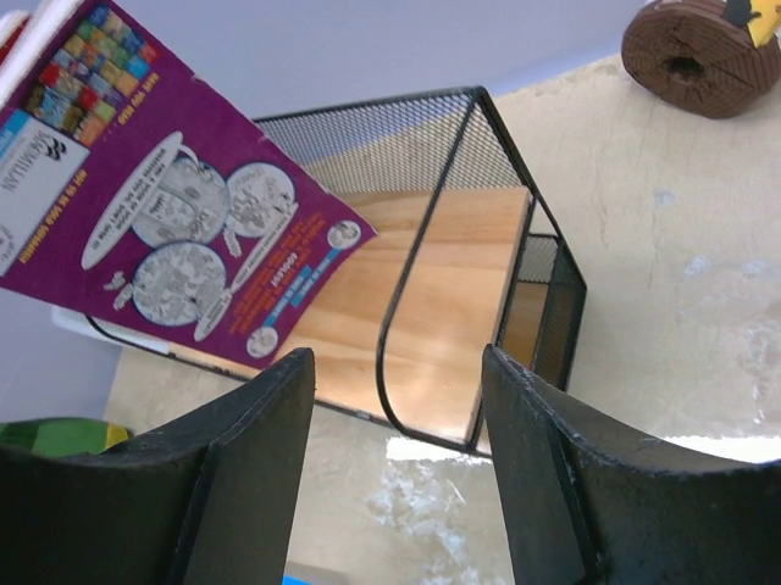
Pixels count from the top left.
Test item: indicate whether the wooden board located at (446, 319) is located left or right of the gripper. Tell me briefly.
The wooden board located at (446, 319) lies to the gripper's right.
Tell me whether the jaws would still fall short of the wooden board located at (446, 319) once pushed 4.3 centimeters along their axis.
yes
